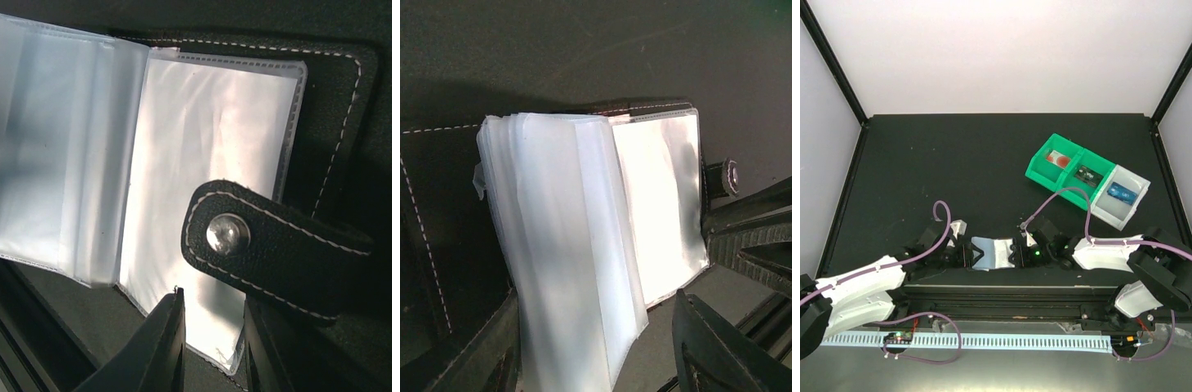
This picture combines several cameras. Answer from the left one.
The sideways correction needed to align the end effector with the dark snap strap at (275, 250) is 0.012 m to the right.
